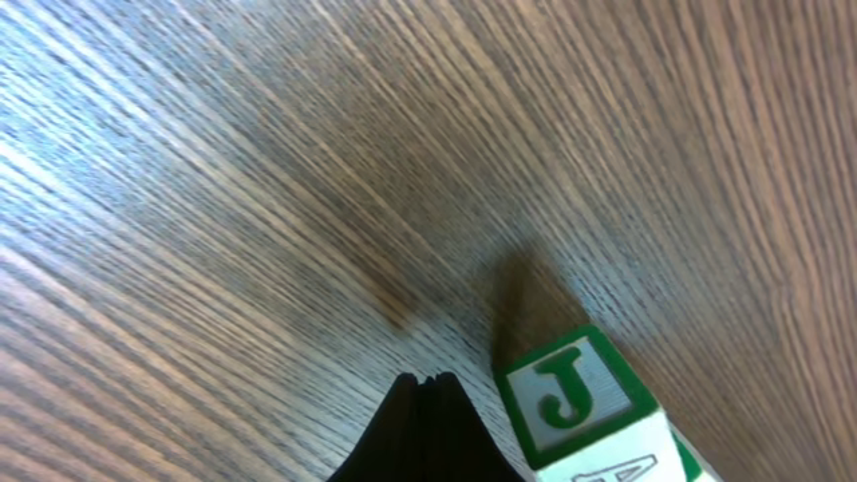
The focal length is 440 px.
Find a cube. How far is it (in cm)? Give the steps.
Pixel: (587, 417)
Edges: (524, 451), (652, 396)
Span in pixels = sqrt((652 - 524)^2 + (451 - 396)^2) = 139 px
True span: about 2.9 cm
Distance = focal length * true span / span in pixels = 440 * 2.9 / 139 = 9.2 cm
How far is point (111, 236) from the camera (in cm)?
8.2
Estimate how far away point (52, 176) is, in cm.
7.6
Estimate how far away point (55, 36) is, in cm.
6.7
